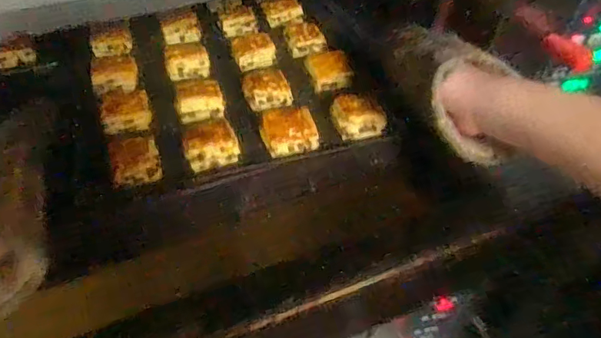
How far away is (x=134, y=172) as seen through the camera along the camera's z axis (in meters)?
0.510

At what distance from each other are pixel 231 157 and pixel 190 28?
0.295 m

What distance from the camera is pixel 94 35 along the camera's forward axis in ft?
2.199

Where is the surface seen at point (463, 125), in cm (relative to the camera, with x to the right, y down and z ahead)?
(16.2, -4.6, 48.9)

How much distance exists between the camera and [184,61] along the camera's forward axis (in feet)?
2.134

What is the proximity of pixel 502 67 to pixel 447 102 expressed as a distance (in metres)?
0.058

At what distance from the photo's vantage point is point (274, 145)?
1.817ft

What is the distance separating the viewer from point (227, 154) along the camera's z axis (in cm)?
54.0

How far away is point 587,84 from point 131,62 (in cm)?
66.2

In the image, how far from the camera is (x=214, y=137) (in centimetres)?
53.9

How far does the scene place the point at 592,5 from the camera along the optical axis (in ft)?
2.047

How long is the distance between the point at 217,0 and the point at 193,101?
28.3 cm

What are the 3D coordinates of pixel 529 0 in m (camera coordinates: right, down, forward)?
(0.299, -0.226, 0.641)

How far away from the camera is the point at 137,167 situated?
1.679ft

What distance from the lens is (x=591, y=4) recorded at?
622 millimetres

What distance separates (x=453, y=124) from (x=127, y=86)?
0.432m

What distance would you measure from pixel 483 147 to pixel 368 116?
145 millimetres

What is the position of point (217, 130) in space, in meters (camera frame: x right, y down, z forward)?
(-0.101, -0.047, 0.547)
